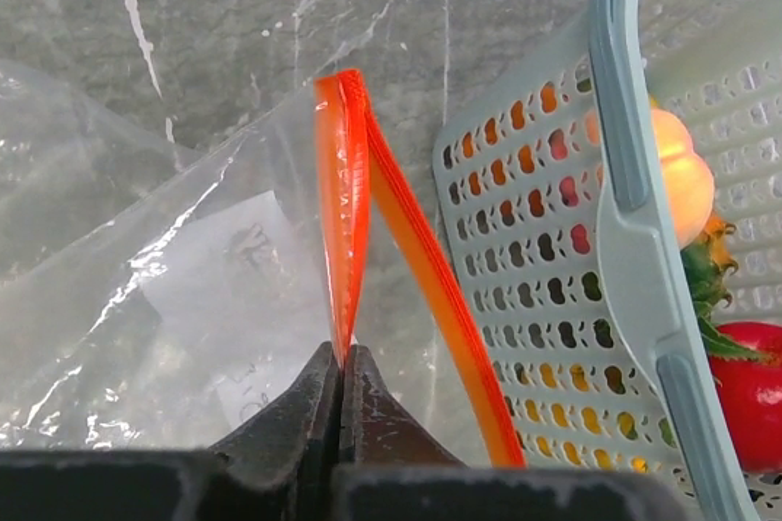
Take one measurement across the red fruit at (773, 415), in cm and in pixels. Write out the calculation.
True size: about 7.7 cm
Edge pixels: (773, 325), (773, 472)
Size in pixels = 472 - 325 = 147 px
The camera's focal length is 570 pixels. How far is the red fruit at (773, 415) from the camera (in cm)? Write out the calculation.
Depth = focal length * true size / size in pixels = 570 * 7.7 / 147 = 29.9 cm
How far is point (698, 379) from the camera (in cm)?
20.8
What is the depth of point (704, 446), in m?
0.210
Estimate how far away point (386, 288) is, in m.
0.347
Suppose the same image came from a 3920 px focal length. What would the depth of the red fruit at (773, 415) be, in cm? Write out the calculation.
Depth = focal length * true size / size in pixels = 3920 * 7.7 / 147 = 205.3 cm
